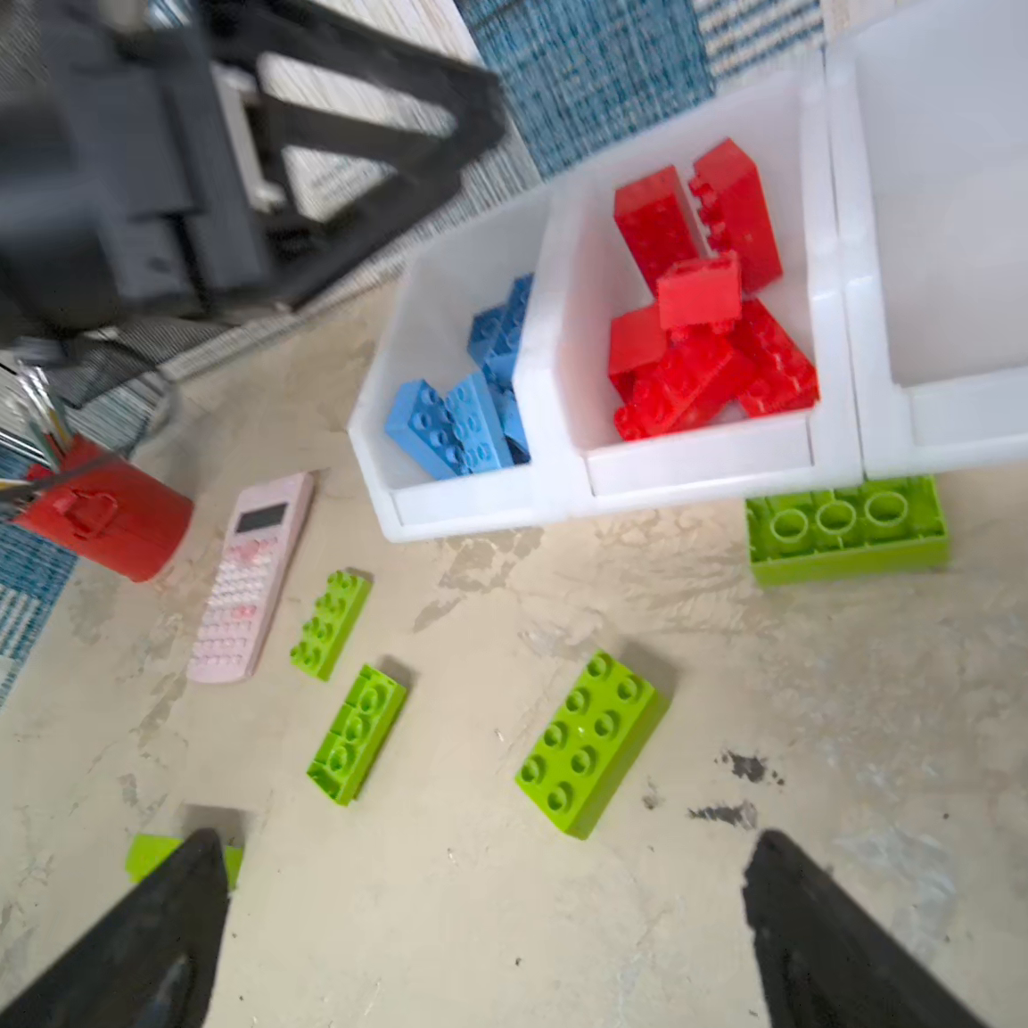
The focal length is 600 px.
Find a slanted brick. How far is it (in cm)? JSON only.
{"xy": [588, 741], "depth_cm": 24.1}
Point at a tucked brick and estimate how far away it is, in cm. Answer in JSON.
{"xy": [846, 529], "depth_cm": 22.1}
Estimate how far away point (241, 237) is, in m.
0.136
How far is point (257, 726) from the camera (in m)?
0.389
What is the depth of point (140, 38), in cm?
13.1
